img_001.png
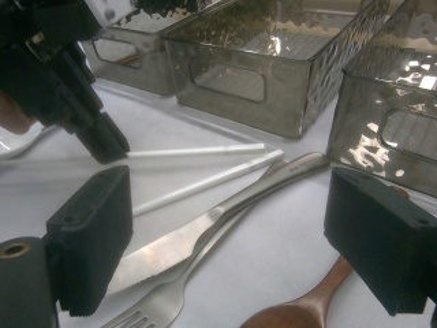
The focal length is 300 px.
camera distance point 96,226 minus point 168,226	-14.6 centimeters
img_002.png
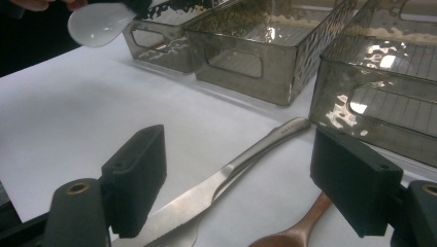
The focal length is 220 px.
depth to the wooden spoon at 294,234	15.4 centimeters
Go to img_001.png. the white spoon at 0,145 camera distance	29.2 centimeters
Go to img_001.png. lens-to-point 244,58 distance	24.7 centimeters
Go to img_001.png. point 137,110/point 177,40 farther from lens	Point 137,110
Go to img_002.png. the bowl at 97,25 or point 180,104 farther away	Point 180,104
